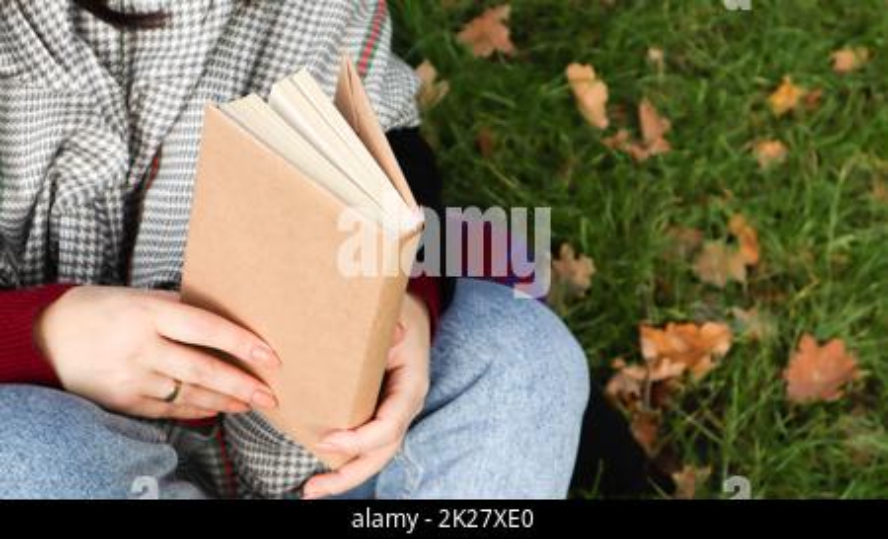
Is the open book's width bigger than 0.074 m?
Yes

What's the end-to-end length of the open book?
0.2 m

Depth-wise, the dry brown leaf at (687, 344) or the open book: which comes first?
The open book

